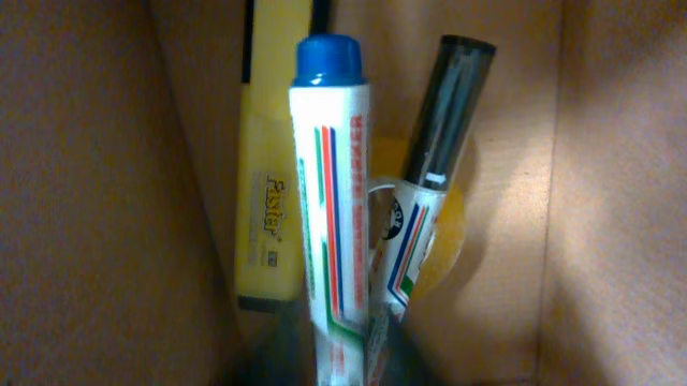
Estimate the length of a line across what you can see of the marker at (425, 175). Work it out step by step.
True size ~ 7.4 cm
Edges: (368, 354), (470, 39)
Size in the image = sqrt((470 - 368)**2 + (354 - 39)**2) = 331 px
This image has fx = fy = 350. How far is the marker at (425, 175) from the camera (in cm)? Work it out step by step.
Distance from the camera = focal length * true size / size in the image = 350 * 7.4 / 331 = 7.8 cm
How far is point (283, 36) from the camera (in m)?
0.106
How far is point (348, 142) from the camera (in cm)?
6.3
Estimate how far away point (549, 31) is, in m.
0.112
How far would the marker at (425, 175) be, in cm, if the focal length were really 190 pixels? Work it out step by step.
Distance from the camera = focal length * true size / size in the image = 190 * 7.4 / 331 = 4.2 cm
